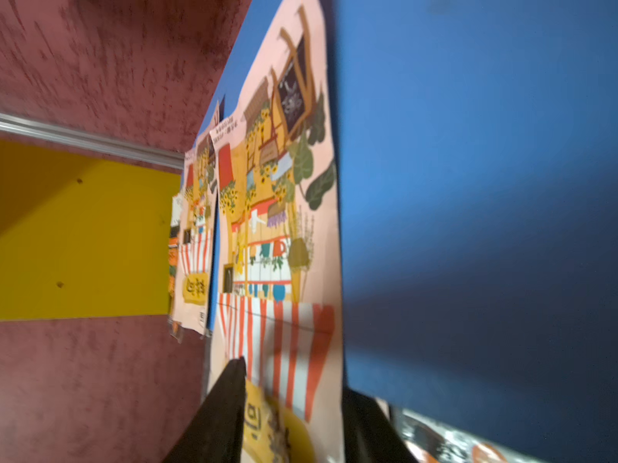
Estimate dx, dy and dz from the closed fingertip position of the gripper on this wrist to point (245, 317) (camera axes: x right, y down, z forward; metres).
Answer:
(-0.020, -0.013, 0.018)

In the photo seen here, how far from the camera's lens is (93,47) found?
1.255ft

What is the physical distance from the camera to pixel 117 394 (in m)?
0.626

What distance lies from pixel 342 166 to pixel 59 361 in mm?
838

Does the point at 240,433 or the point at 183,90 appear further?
the point at 183,90

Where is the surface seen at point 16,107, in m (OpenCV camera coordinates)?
(-0.662, -0.261, 0.519)

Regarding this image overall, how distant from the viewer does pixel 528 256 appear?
0.041 meters

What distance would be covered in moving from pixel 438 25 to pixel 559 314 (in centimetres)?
5.2

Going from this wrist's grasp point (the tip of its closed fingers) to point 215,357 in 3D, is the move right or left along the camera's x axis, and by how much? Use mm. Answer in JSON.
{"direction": "left", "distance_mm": 46}

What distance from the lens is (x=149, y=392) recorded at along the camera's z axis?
667 mm

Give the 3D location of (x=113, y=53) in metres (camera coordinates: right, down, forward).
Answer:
(-0.325, -0.277, 0.396)

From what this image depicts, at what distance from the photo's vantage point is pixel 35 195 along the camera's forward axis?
0.955 feet

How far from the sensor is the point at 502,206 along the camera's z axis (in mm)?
43

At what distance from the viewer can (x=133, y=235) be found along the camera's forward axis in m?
0.348

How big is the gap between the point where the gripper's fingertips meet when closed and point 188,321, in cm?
15.2

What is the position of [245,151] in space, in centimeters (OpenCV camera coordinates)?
(-3.4, -4.0, 13.3)

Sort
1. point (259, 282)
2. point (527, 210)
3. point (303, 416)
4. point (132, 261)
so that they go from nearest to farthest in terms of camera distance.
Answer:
point (527, 210), point (303, 416), point (259, 282), point (132, 261)

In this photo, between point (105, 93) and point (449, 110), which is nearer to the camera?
point (449, 110)

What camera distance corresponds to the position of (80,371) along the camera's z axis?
1.928 feet

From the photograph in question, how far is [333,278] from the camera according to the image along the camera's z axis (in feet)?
0.243

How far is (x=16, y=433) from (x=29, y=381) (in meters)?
0.098

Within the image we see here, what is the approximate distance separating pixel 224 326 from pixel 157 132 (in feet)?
2.243

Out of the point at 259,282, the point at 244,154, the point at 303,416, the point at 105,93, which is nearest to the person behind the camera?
the point at 303,416

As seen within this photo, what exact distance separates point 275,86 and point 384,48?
56mm

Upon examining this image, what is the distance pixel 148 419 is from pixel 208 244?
74.3 cm

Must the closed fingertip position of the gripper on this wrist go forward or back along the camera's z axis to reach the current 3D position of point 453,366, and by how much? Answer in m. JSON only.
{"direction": "back", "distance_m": 0.048}

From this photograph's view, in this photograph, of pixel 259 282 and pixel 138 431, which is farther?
pixel 138 431
